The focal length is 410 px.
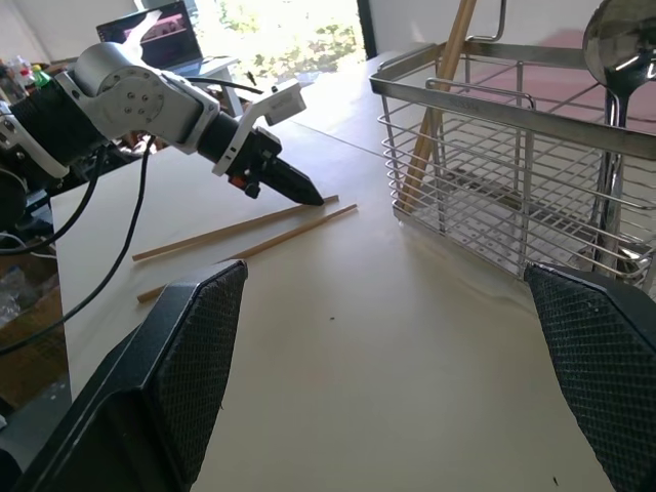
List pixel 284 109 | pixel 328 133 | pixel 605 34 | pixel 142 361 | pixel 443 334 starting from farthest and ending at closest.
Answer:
pixel 328 133, pixel 284 109, pixel 443 334, pixel 605 34, pixel 142 361

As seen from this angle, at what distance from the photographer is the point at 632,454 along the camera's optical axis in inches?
2.55

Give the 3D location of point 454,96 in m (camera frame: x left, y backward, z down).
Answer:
(-0.077, -0.237, -0.088)

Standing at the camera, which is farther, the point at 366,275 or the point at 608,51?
the point at 366,275

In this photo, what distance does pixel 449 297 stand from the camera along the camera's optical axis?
11.89 inches

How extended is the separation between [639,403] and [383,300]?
0.831ft

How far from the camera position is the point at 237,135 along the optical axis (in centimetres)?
38.3

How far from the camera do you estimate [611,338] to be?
7.0 cm

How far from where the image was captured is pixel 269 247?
41.0cm

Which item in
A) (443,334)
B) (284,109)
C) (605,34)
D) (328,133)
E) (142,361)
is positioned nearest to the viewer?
(142,361)

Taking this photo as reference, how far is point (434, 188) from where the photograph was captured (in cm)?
35.6

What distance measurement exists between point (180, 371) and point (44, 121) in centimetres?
34.0

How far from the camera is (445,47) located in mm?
324

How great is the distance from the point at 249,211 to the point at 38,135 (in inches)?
8.58

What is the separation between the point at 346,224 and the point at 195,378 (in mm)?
349

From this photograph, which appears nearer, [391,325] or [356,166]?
[391,325]

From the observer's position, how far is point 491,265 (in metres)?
0.311

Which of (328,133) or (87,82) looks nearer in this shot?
(87,82)

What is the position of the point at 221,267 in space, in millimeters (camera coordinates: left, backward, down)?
(24, -95, 5)

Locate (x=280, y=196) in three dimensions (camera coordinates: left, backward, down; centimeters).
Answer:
(5.1, -49.2, -6.1)

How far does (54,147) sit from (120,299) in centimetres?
15.7

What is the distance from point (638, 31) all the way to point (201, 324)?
0.763 feet

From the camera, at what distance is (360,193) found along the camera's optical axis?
0.456 m
